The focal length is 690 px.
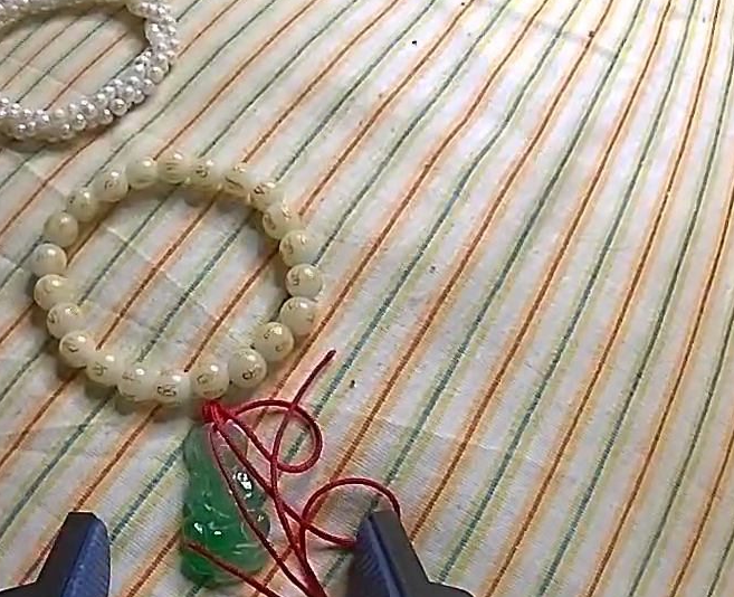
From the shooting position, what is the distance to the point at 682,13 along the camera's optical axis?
20.8cm

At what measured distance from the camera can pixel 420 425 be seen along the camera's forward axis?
13.3 centimetres

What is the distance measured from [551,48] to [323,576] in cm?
15.3

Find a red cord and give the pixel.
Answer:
(213,414)

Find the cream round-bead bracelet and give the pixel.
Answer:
(180, 281)

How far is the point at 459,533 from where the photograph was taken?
0.12 m

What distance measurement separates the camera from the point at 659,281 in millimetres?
154

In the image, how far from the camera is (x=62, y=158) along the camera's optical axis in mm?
152

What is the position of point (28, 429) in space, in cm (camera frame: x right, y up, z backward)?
(-6.7, -2.6, -12.3)

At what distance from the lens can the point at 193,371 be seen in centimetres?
13.0

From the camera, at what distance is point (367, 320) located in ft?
0.46

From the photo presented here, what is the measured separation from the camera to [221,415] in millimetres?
129

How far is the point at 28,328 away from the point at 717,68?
0.703 ft

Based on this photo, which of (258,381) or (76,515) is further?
(258,381)

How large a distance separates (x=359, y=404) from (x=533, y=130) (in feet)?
0.28

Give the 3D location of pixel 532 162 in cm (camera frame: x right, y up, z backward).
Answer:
(4.1, 3.3, -16.5)

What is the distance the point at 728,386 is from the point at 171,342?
126mm

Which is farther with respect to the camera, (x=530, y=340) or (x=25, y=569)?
(x=530, y=340)
